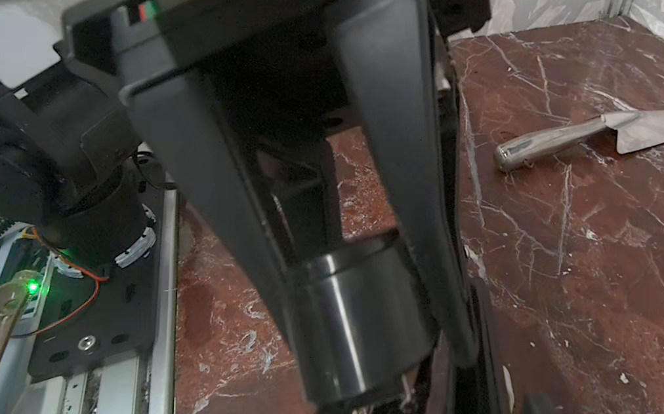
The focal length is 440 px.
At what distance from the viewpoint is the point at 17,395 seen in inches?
13.45

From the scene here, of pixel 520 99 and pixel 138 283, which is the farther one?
pixel 520 99

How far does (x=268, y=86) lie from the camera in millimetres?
116

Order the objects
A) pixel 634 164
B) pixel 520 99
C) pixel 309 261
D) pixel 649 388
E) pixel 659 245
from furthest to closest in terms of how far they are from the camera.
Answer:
1. pixel 520 99
2. pixel 634 164
3. pixel 659 245
4. pixel 649 388
5. pixel 309 261

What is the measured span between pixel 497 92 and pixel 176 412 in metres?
0.447

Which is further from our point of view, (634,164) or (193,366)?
(634,164)

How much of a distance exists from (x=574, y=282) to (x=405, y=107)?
323 millimetres

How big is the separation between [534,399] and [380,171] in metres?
0.052

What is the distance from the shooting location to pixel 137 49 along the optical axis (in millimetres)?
107

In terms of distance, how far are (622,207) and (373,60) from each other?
404 mm

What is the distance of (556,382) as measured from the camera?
0.294 m

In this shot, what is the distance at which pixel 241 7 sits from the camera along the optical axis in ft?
0.320

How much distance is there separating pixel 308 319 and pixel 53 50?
0.286 m

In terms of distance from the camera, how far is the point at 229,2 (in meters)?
0.099

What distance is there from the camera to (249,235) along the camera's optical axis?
10.4 cm

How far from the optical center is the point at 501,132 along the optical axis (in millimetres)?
473

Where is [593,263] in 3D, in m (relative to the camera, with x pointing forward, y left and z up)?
(0.349, -0.224, -0.047)

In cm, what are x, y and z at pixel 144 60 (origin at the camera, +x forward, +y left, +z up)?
(10.6, 4.0, 3.1)

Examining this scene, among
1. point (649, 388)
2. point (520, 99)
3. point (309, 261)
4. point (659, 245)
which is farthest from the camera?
point (520, 99)

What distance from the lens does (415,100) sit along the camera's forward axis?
0.088 meters

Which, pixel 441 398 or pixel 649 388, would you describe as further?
pixel 649 388

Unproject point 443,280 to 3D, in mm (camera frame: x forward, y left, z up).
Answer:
(95, -25, -15)
